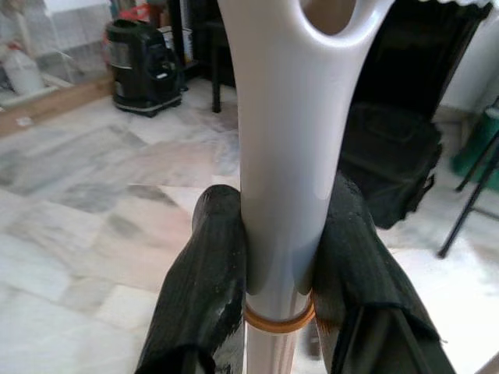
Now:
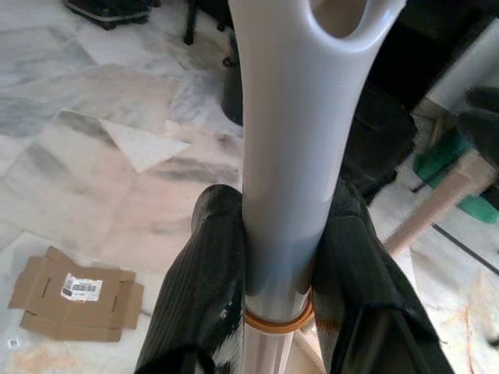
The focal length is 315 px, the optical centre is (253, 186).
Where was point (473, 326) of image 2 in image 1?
out of view
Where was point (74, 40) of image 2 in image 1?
[128, 131]
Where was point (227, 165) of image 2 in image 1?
hidden
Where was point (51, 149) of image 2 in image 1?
[125, 217]
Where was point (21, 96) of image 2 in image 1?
[97, 181]
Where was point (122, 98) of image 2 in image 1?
[173, 166]
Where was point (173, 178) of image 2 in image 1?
hidden
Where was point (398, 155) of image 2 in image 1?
[428, 156]
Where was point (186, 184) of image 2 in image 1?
hidden
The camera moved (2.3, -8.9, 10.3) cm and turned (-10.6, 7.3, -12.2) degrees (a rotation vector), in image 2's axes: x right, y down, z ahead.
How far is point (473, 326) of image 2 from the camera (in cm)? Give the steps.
Same point in image 1: out of view, so can't triangulate
Depth ≈ 98.1 cm
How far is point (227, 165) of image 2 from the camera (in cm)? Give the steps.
Same point in image 1: hidden, so can't triangulate
Depth ≈ 104.8 cm
